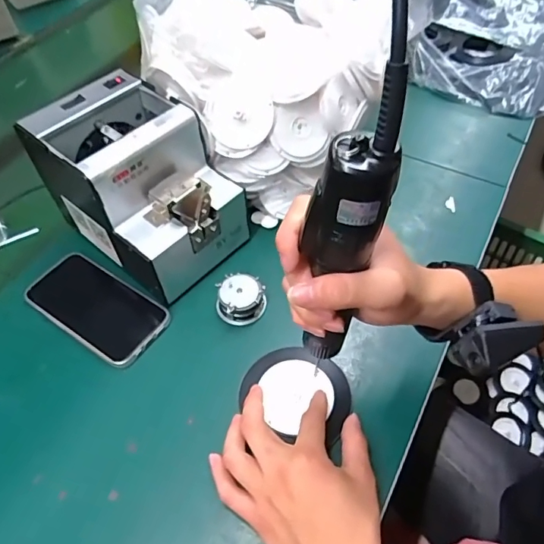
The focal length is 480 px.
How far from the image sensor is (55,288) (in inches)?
20.08

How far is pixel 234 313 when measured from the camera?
47.6cm

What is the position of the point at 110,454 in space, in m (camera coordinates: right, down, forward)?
(-0.137, 0.156, 0.414)

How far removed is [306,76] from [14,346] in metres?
0.48

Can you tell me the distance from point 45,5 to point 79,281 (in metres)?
0.74

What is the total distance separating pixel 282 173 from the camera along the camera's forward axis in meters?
0.53

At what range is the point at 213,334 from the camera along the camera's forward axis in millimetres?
484

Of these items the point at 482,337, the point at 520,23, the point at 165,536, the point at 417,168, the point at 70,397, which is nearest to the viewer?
the point at 482,337

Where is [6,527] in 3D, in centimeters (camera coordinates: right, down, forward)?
(-20.6, 19.9, 38.1)

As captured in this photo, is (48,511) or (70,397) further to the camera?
(70,397)

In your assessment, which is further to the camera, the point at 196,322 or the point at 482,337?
the point at 196,322

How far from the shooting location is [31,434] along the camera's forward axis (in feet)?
1.41

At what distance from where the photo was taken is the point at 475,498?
0.53 meters

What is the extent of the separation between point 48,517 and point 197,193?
300mm

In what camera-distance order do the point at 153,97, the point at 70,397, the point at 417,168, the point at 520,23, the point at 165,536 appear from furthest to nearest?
the point at 520,23, the point at 417,168, the point at 153,97, the point at 70,397, the point at 165,536

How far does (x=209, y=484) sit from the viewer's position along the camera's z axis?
39.7cm

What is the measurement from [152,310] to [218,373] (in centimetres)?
9.9

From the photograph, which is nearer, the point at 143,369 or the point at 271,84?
the point at 143,369

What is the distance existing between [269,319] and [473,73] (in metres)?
0.51

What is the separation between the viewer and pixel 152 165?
0.45m

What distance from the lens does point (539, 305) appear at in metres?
0.39

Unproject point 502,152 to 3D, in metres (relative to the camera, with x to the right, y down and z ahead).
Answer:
(0.306, -0.158, 0.624)

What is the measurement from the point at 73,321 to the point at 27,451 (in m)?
0.12
